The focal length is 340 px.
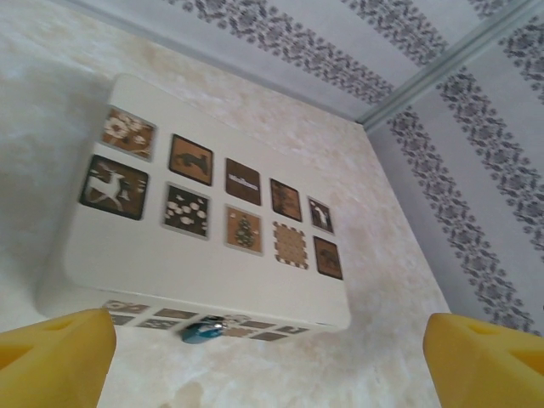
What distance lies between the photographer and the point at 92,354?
84 mm

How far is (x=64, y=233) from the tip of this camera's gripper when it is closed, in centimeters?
15.6

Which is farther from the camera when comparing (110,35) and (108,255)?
(110,35)

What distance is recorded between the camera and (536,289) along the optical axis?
0.617 m

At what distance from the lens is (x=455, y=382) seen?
81mm

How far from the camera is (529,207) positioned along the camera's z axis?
2.070 feet

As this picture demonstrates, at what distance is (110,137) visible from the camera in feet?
0.751

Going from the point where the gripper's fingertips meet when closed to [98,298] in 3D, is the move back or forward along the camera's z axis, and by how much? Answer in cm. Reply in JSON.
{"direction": "forward", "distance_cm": 10.0}

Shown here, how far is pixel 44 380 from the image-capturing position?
67 mm

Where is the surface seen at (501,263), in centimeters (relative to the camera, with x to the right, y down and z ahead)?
(46.8, 11.2, 66.0)

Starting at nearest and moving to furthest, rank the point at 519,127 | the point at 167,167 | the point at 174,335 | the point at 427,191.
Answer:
the point at 167,167 < the point at 174,335 < the point at 519,127 < the point at 427,191

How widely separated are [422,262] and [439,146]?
271 millimetres

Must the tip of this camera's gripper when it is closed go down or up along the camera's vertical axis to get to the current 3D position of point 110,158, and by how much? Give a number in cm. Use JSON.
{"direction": "up", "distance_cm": 6.6}

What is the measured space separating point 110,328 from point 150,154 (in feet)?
0.566

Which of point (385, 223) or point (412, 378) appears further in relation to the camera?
point (385, 223)

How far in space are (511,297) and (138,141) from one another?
28.81 inches

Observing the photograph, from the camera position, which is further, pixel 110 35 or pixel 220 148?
pixel 110 35

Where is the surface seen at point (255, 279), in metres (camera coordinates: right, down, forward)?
(-0.008, 0.055, 0.256)

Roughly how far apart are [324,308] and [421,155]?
0.619m

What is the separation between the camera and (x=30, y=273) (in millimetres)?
235

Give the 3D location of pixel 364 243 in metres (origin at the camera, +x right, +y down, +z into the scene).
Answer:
(0.164, 0.062, 0.561)

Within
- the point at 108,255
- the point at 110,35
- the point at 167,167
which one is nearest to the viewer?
the point at 108,255

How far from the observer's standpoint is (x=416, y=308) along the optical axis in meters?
0.575

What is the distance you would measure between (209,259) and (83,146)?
0.572ft

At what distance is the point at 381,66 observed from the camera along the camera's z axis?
712 millimetres

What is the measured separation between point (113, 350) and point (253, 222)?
0.631 ft

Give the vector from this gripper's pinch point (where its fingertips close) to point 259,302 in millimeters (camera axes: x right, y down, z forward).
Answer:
(-6, 37, 155)
